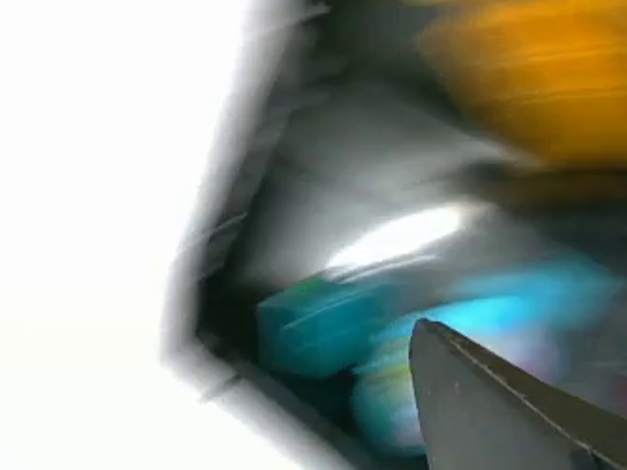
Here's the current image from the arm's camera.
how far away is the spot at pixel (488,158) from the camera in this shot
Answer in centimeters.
29.3
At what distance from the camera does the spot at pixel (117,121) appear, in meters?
0.393
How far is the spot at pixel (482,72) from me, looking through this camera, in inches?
11.1
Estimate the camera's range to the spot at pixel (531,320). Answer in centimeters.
28.3
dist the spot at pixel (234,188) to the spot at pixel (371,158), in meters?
0.075
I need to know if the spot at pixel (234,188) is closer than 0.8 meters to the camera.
Yes.
